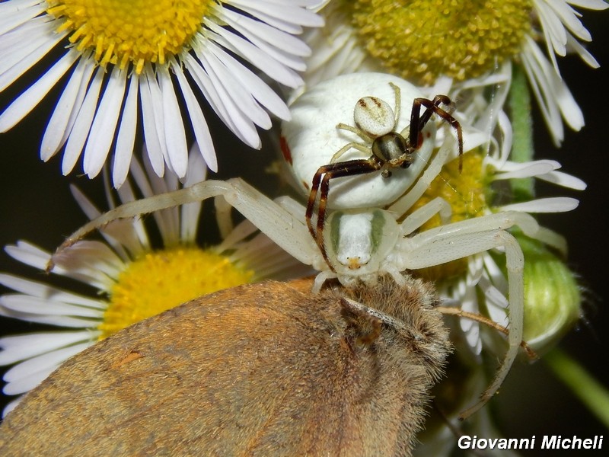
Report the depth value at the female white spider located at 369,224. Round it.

Approximately 3in

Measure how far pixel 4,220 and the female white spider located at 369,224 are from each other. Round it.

Approximately 1in

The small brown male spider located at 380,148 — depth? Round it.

Approximately 3in

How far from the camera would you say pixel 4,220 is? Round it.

Approximately 3in

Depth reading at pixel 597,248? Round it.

Approximately 4in

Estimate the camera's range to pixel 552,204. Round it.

Approximately 3in

